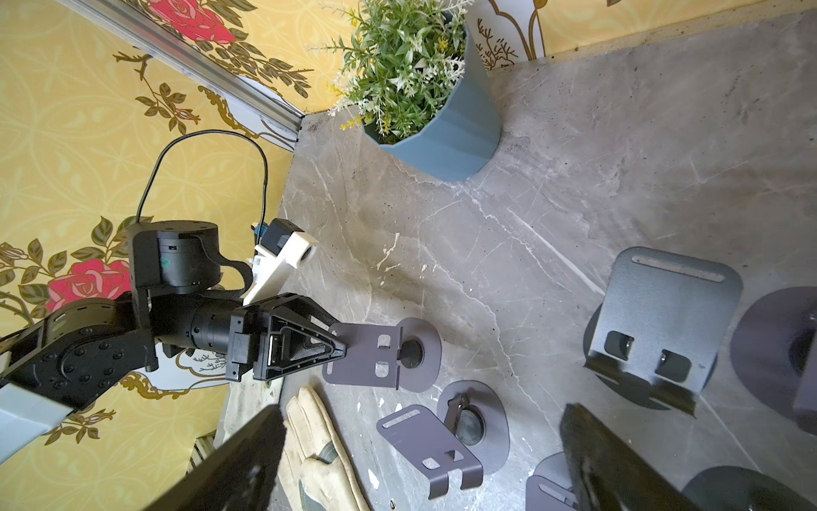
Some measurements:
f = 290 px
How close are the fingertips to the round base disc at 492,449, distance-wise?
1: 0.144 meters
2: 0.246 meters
2
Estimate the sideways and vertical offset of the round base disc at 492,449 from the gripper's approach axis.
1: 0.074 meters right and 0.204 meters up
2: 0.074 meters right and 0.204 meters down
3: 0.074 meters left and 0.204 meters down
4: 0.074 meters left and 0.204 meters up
2
